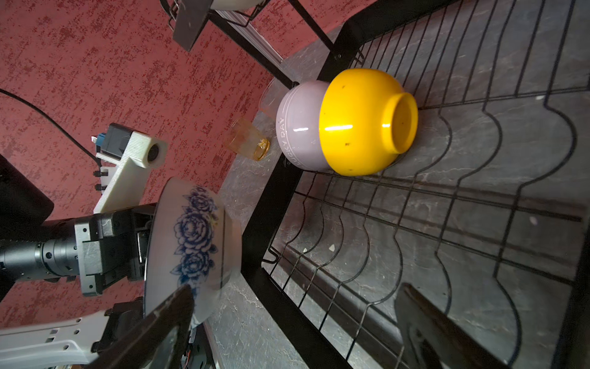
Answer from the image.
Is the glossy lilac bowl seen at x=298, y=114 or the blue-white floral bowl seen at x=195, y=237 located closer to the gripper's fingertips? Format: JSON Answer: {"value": "blue-white floral bowl"}
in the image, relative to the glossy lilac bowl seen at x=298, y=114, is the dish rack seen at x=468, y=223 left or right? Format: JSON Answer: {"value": "right"}
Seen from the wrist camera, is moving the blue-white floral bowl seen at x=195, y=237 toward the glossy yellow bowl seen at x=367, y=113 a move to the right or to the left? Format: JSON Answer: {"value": "right"}
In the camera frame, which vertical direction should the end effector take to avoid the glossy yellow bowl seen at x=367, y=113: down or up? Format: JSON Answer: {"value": "down"}
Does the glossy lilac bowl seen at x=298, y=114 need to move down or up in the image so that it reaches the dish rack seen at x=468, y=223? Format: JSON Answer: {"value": "down"}
